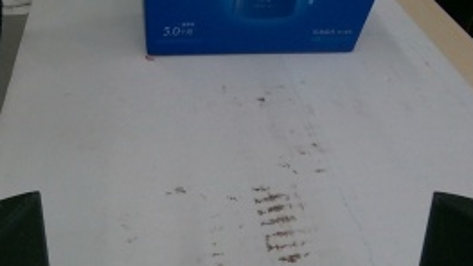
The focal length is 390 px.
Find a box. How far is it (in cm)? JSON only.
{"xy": [220, 9], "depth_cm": 40.4}
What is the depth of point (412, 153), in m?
0.365
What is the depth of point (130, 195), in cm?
31.9
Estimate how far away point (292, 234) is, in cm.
30.4
